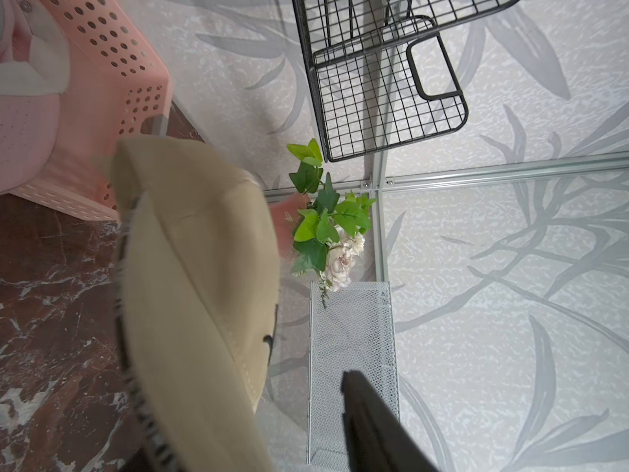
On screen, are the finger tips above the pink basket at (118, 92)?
no

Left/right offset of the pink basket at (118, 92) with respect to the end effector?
left: 0.223 m

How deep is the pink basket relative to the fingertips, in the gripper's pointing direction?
approx. 0.351 m

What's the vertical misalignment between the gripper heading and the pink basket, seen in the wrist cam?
up: 0.087 m

